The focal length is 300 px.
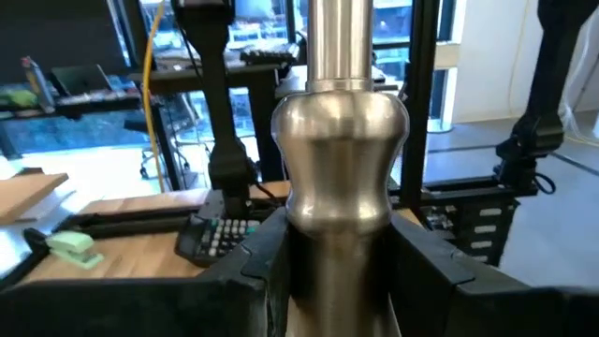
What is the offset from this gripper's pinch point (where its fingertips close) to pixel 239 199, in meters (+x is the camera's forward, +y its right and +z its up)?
(0.524, -0.142, -0.042)

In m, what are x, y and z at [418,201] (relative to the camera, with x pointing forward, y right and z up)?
(0.683, 0.263, -0.070)

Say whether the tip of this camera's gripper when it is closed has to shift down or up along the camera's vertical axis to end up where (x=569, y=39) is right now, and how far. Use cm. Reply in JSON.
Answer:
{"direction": "up", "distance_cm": 26.6}

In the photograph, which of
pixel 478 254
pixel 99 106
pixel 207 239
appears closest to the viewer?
pixel 207 239

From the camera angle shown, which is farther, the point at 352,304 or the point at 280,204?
the point at 280,204

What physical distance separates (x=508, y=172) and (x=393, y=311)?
0.81m

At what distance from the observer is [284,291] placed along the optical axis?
0.09 m

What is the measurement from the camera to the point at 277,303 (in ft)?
0.26

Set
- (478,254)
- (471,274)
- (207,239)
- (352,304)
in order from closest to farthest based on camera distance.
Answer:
(471,274) < (352,304) < (207,239) < (478,254)

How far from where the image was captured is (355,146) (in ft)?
0.25

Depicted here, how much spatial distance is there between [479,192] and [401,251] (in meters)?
0.77

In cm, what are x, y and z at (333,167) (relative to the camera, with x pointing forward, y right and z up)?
(8.0, 0.8, 0.1)

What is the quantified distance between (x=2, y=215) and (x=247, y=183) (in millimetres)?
523

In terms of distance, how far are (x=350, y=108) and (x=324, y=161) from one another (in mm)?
15

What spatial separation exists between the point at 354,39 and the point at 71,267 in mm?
697

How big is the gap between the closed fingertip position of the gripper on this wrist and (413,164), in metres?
0.58

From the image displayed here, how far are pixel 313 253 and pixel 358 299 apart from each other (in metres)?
0.02

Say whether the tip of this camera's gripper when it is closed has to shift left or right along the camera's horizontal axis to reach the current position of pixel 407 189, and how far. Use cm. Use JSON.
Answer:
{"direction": "right", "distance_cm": 22.3}

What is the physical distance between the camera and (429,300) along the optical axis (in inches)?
2.61

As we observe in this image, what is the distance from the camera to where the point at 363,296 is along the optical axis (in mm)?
86

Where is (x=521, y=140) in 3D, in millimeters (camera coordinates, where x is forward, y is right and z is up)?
(673, 493, 67)

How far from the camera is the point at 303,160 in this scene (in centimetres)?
8.2

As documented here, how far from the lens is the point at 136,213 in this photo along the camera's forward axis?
71.0cm

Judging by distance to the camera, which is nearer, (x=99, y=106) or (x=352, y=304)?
(x=352, y=304)

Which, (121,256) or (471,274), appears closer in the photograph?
(471,274)

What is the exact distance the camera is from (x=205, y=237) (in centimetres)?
56.9

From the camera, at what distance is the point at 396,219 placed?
9.4 cm
